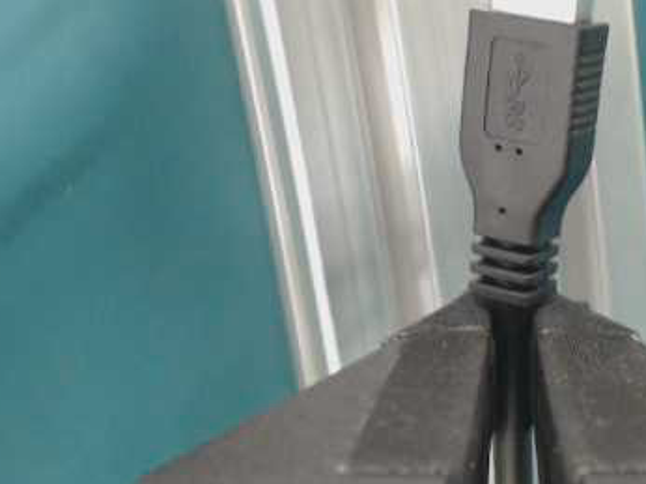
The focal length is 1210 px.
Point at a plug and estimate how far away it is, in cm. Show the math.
Pixel: (534, 51)
Opposite edges: (464, 97), (596, 112)
Apparent size = sqrt((596 - 464)**2 + (112 - 97)**2) = 133 px
Real size ~ 1.4 cm
Depth = focal length * real size / apparent size = 1210 * 1.4 / 133 = 12.7 cm
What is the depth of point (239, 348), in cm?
21.0
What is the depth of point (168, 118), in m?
0.196
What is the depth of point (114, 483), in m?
0.207
